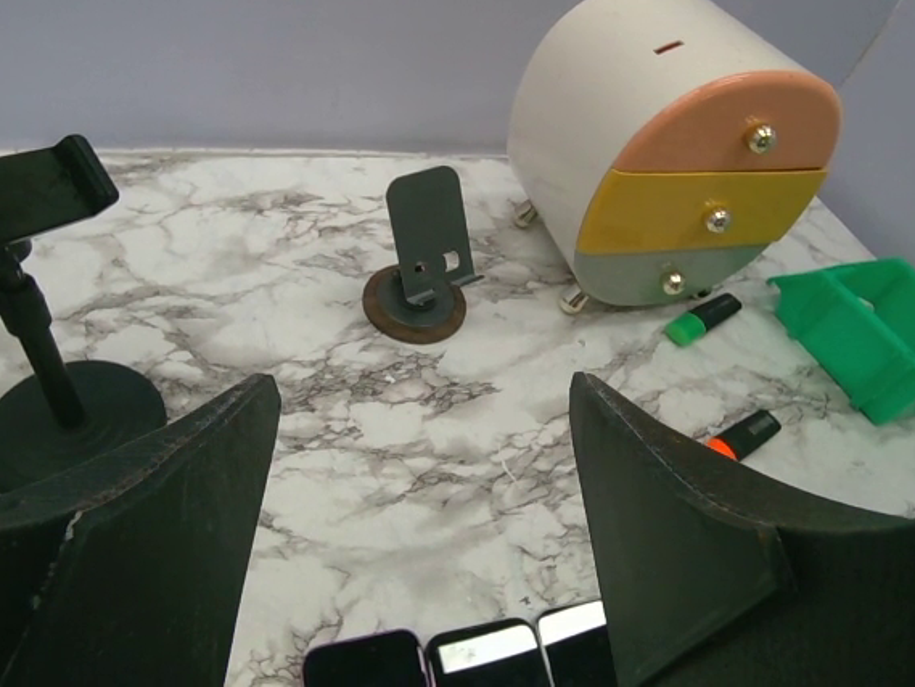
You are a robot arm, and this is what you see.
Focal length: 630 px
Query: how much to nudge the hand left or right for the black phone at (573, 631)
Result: 8 cm right, more or less.
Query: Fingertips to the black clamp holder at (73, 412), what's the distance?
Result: The black clamp holder at (73, 412) is 36 cm away.
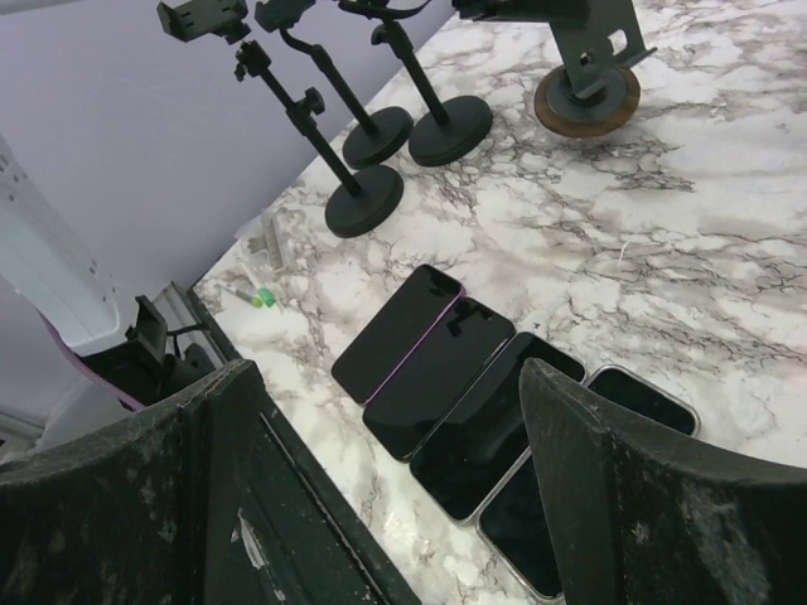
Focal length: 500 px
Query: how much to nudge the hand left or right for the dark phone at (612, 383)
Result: 15 cm right, more or less.
